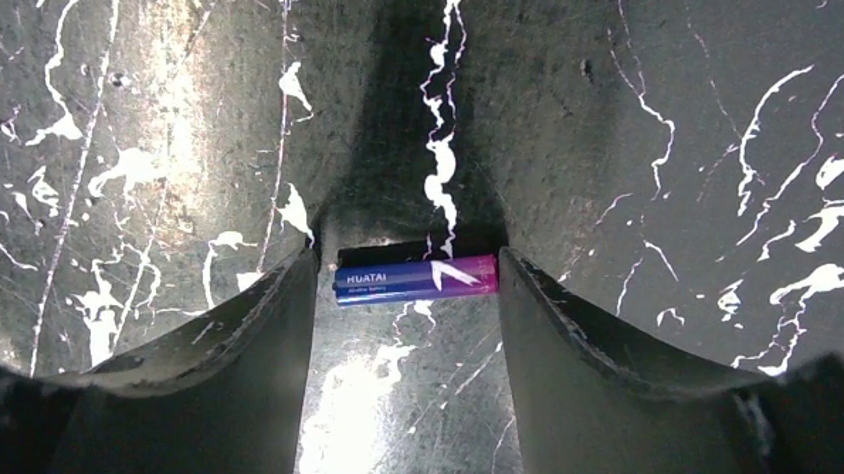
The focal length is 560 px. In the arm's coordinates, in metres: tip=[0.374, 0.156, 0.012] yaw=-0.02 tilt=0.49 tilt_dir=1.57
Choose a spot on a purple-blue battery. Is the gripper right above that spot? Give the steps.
Purple-blue battery: at (427, 280)
Spot straight below the gripper: (408, 262)
Gap right in the picture ~ 0.005 m
Gap up in the picture ~ -0.004 m
Picture right, in the arm's axes = (cos(yaw), sin(yaw)) = (cos(-0.02), sin(-0.02)) = (1.000, -0.020)
Picture up, in the arm's axes = (-sin(yaw), cos(yaw)) = (0.020, 1.000)
Move = gap right * picture right + gap up * picture up = 0.005 * (1.000, -0.020) + (-0.004) * (0.020, 1.000) = (0.005, -0.004) m
Target = tip + move = (0.374, 0.156) + (0.005, -0.004) = (0.379, 0.152) m
Distance to move = sqrt(0.005**2 + (-0.004)**2) = 0.006 m
Lined up (within 0.02 m)? 0.006 < 0.02, so yes
